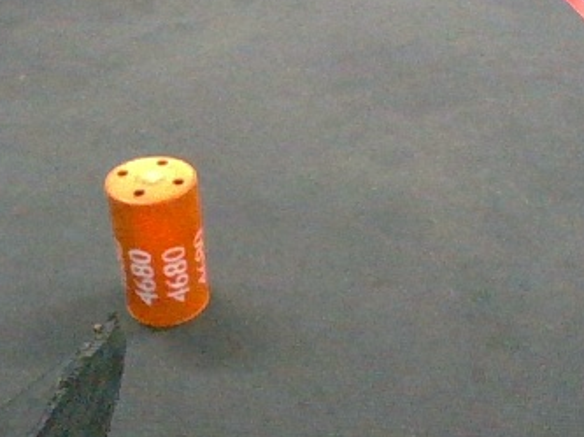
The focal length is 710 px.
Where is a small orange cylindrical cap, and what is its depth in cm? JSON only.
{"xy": [151, 192], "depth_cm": 34.1}
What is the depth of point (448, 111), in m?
0.636
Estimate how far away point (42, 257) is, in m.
0.427
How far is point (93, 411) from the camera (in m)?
0.090
